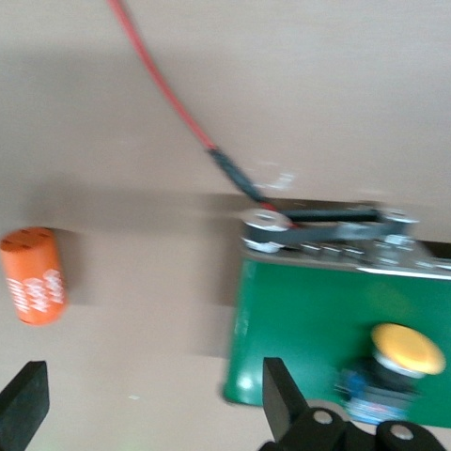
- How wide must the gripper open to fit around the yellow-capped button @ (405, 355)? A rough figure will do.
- 3 cm
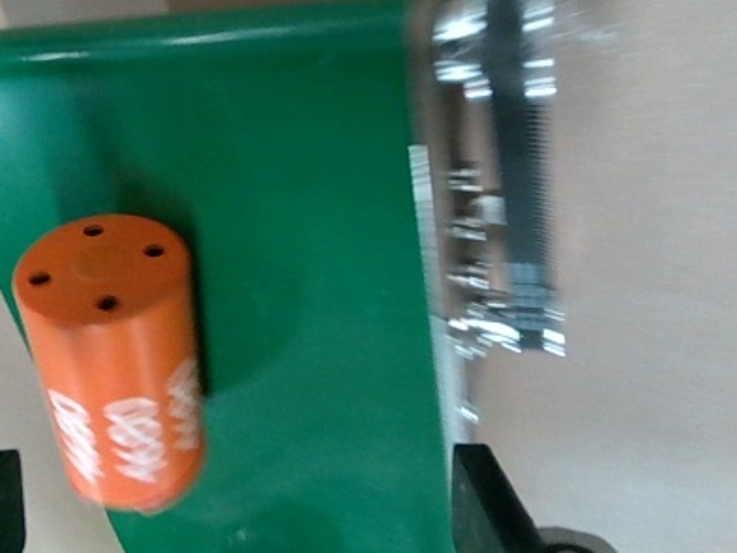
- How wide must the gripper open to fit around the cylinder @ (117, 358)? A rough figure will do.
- 4 cm
